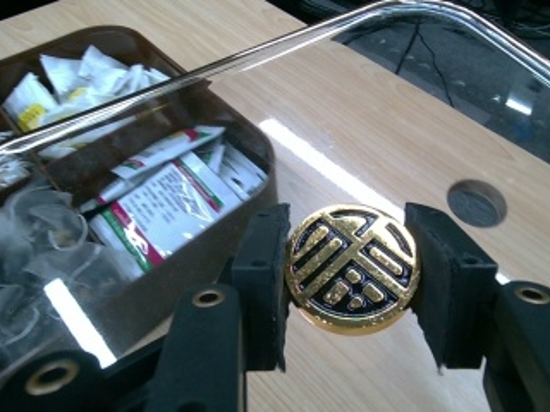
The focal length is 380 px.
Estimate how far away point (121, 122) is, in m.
0.284
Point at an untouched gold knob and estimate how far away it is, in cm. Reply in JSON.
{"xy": [351, 270], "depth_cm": 8.7}
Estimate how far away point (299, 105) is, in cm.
37.6
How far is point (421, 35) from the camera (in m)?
1.595
